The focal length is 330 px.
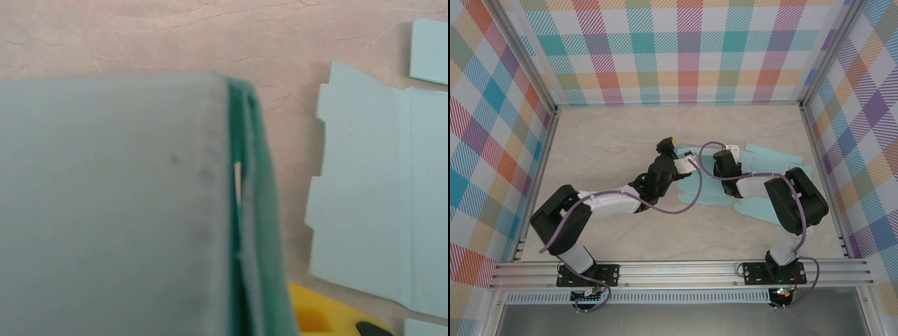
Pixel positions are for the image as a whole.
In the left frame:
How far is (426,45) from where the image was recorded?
0.511ft

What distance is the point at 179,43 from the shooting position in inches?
6.76

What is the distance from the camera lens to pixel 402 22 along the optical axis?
17.0cm

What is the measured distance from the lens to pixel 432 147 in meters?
0.137

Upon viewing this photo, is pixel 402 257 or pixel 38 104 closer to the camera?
pixel 402 257

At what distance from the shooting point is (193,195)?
12.1 centimetres

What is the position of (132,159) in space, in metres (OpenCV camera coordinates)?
(-0.037, -0.003, 0.133)

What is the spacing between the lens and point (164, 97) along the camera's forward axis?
5.96 inches

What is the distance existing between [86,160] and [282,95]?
0.093 meters

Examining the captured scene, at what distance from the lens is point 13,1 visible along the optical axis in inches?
7.58

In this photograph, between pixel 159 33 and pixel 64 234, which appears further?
pixel 159 33

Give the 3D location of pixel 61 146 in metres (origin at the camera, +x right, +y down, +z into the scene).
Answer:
(-0.070, -0.009, 0.141)

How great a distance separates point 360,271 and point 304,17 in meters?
0.134

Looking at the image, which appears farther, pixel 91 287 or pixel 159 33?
pixel 159 33

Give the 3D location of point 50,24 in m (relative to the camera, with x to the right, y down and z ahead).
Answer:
(-0.097, -0.081, 0.183)

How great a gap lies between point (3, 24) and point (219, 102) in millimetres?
139

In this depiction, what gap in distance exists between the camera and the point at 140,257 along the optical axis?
0.360 ft

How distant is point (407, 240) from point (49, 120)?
0.527 feet

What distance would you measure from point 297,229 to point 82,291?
8.0 cm

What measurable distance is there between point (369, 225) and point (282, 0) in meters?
0.133

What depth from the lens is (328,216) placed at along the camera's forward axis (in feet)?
0.371

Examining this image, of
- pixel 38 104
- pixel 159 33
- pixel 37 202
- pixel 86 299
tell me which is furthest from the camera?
pixel 159 33

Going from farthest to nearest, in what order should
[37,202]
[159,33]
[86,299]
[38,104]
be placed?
[159,33], [38,104], [37,202], [86,299]
